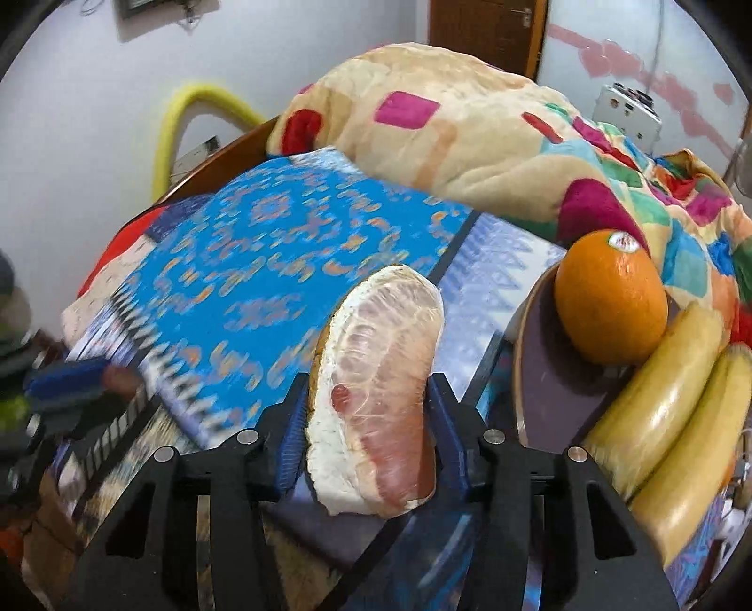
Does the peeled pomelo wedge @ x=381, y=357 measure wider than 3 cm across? yes
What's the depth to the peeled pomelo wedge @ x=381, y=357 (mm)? roughly 111 mm
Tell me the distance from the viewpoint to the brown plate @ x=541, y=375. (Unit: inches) roughly 4.4 in
